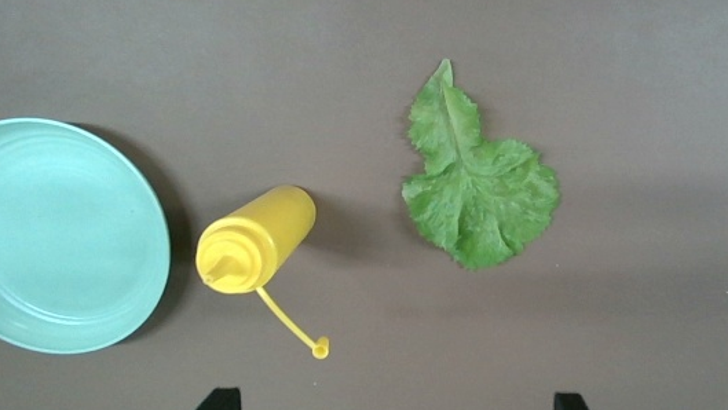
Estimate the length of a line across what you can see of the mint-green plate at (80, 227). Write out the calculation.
True span ≈ 18.9 cm
Edges: (81, 130), (81, 351)
Span in the image = 351 - 130 = 221 px
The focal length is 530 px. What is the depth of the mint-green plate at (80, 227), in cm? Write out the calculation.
Distance = focal length × true span / span in the image = 530 × 18.9 / 221 = 45.3 cm
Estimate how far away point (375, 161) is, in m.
0.443
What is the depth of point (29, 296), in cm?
45.7
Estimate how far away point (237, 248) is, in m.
0.303
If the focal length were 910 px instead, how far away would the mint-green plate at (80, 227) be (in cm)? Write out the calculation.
Distance = focal length × true span / span in the image = 910 × 18.9 / 221 = 77.8 cm
